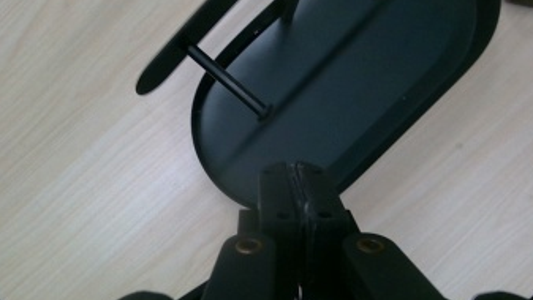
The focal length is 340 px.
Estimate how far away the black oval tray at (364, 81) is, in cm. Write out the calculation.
Real span ≈ 15.7 cm
Opposite edges: (278, 3), (404, 130)
Apparent span = √((404 − 278)² + (130 − 3)²) = 179 px
Distance from the camera = focal length × real span / apparent span = 340 × 15.7 / 179 = 29.8 cm
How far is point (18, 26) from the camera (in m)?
0.30
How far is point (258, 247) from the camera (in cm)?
7.2
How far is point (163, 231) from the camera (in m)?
0.31
